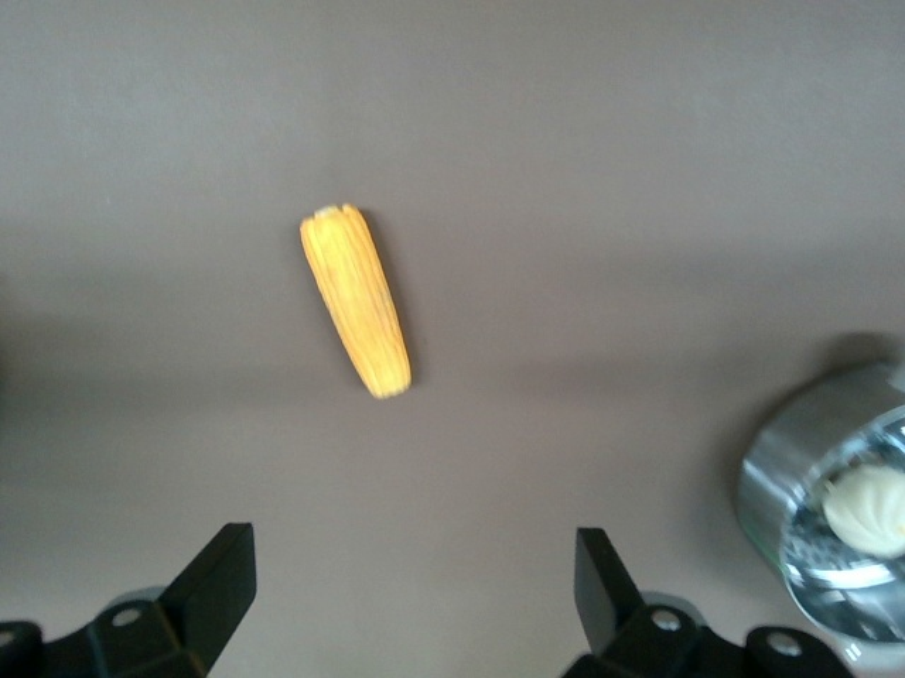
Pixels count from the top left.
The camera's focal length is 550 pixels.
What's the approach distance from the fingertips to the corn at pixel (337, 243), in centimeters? 25.3 centimetres
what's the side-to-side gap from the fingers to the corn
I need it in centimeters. left by 7.4 centimetres
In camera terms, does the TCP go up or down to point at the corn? up
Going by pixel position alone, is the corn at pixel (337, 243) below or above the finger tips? above
